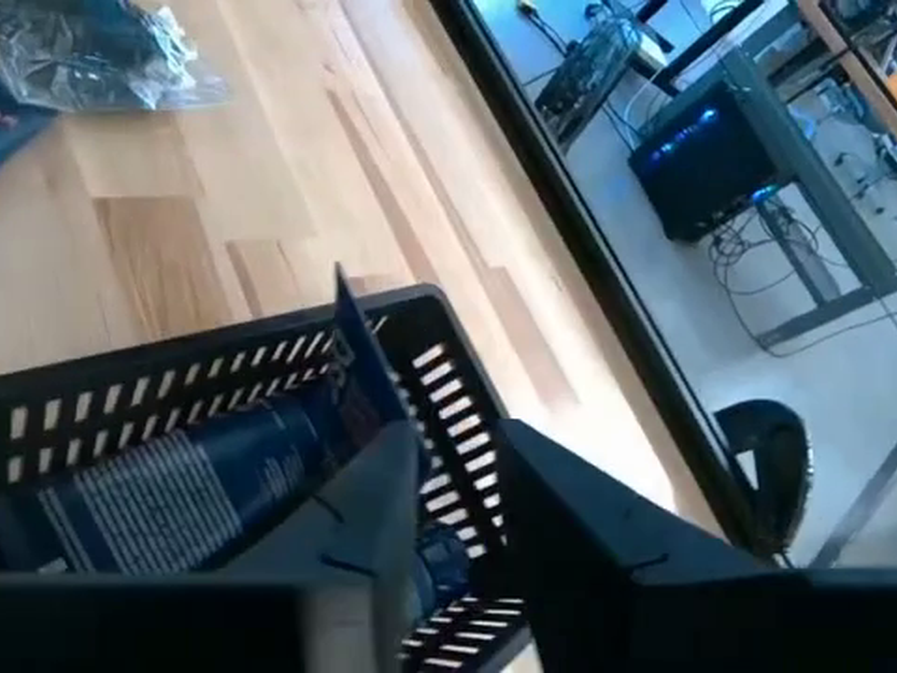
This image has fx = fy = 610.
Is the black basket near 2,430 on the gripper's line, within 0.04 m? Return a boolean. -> False
